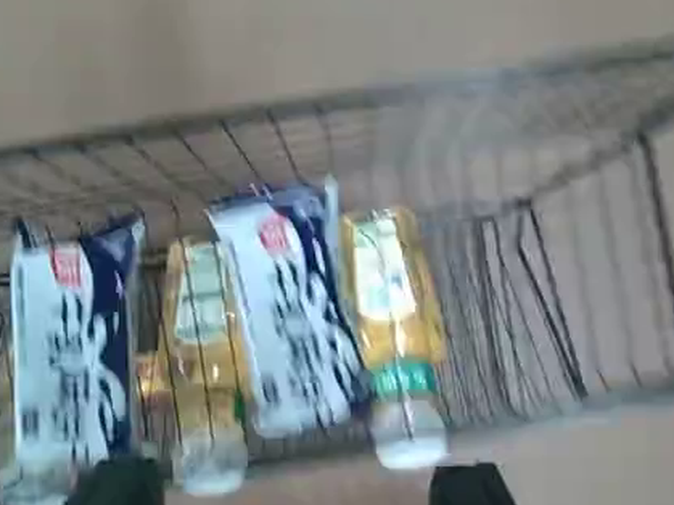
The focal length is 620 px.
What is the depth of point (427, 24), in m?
0.596
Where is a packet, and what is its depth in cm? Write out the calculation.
Pixel: (74, 394)
Edge pixels: (77, 238), (77, 462)
Size in the image = 462 - 238 = 224 px
Physical size ≈ 8.1 cm
Distance = focal length × physical size / size in the image = 620 × 8.1 / 224 = 22.4 cm
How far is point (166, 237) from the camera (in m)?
0.592
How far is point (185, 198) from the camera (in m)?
0.592
